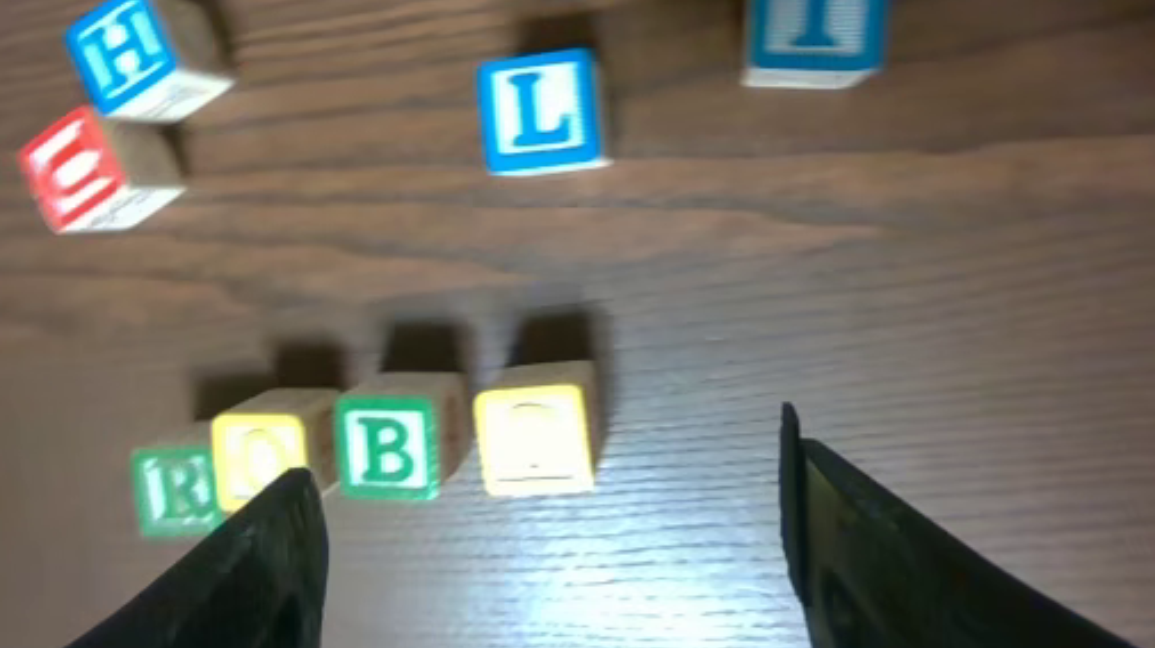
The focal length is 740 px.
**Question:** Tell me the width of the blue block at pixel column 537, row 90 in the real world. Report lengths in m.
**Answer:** About 0.031 m.

